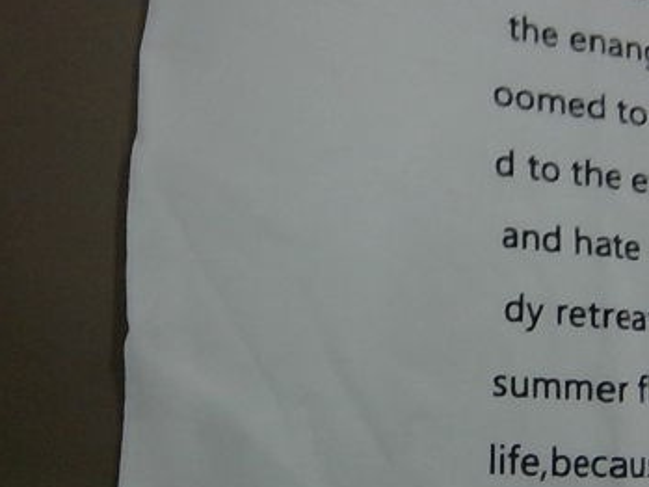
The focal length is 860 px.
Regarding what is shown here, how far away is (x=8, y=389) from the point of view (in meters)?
0.22

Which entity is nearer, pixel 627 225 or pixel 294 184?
pixel 294 184

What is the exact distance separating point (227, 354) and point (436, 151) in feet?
0.28

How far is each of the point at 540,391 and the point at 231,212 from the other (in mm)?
105

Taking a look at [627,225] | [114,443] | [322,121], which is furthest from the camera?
[627,225]

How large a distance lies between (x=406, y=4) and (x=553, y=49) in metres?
0.05

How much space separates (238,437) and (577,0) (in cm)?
16.9

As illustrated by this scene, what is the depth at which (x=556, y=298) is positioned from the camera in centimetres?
25.9

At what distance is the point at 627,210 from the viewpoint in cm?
26.9

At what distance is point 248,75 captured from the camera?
0.788 ft

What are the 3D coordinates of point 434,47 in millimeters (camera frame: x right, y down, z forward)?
(33, -58, 255)

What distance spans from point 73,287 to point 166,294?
0.077 ft

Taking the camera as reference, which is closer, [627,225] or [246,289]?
[246,289]

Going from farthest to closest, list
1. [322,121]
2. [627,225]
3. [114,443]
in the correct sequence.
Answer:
1. [627,225]
2. [322,121]
3. [114,443]

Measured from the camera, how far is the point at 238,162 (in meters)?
0.24

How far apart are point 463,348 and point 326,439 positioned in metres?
0.05

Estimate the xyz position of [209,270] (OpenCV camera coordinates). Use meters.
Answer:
(-0.031, 0.007, 0.233)

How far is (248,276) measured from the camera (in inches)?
9.28

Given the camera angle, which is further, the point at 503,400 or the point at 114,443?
the point at 503,400

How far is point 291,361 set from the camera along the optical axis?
0.24 metres

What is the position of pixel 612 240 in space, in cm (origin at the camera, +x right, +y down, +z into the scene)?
(9.0, -0.1, 26.6)

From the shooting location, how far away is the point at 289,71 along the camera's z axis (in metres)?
0.24

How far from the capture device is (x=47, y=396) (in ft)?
0.72
